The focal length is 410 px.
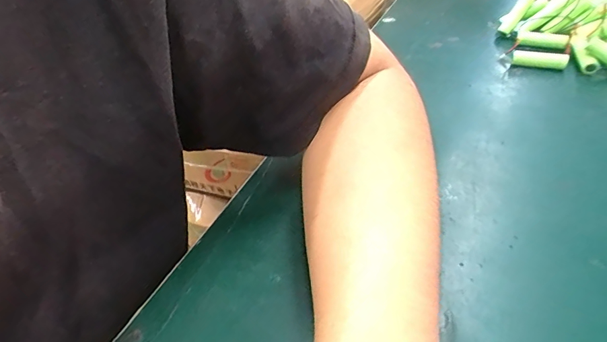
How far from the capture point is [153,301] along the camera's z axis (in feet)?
0.81

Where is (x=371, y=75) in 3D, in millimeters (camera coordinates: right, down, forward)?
(45, -63, 269)

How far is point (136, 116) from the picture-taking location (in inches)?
8.28

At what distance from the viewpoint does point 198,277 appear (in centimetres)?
25.7

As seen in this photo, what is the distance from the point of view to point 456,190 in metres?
0.29

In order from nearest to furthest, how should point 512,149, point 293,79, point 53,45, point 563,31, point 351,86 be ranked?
1. point 53,45
2. point 293,79
3. point 351,86
4. point 512,149
5. point 563,31

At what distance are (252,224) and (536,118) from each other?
270 mm

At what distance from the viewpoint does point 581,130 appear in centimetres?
33.8

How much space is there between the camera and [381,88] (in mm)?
266

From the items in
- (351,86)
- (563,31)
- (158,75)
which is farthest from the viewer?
(563,31)

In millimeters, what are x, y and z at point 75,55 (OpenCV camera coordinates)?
(-101, -51, 180)

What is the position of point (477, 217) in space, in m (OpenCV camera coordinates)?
(0.119, 0.032, 0.279)

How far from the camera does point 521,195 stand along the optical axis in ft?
0.93

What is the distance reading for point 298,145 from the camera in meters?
0.27

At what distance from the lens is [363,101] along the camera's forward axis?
10.17 inches

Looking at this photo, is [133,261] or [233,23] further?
[133,261]

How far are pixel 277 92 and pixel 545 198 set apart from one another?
0.20 meters

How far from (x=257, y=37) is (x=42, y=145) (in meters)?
0.12

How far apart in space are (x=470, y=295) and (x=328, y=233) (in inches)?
3.84

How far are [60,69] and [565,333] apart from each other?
0.28 meters

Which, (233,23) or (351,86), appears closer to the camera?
(233,23)

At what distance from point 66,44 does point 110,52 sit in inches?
0.70

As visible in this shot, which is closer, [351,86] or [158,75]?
[158,75]
